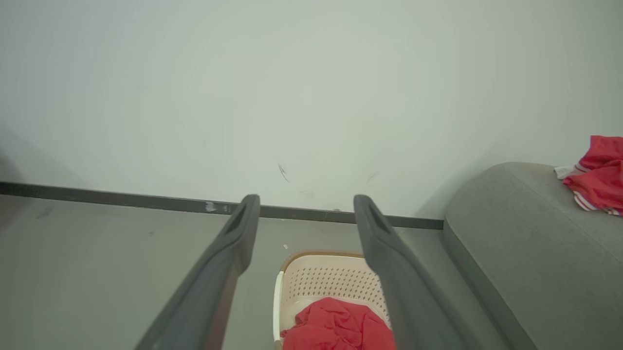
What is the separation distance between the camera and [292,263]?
45.5cm

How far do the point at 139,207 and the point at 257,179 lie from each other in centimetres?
34.5

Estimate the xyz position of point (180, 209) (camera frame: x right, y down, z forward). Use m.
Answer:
(-0.366, 0.114, 0.680)

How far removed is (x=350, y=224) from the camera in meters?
0.777

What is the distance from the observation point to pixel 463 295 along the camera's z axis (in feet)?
2.082

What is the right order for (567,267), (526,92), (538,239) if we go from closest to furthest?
(567,267) → (538,239) → (526,92)

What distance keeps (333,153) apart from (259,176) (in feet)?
0.684

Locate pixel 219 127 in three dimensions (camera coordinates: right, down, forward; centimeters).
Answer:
(-21.0, -10.0, 56.0)

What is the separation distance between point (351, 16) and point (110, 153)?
2.074 ft

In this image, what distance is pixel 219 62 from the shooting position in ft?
1.573

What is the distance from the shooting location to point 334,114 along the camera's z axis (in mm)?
564

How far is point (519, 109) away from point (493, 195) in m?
0.233

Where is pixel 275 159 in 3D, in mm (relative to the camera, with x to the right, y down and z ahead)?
(-88, -27, 623)

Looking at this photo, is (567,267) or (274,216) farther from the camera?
(274,216)

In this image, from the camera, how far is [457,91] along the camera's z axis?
0.550 meters

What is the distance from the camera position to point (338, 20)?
0.453 m

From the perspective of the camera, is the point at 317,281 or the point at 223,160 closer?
the point at 317,281

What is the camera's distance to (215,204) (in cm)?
68.8

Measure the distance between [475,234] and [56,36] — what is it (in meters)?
1.015

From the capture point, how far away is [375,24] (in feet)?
1.512

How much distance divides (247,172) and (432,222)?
0.639 metres

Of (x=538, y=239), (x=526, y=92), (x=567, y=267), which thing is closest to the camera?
(x=567, y=267)
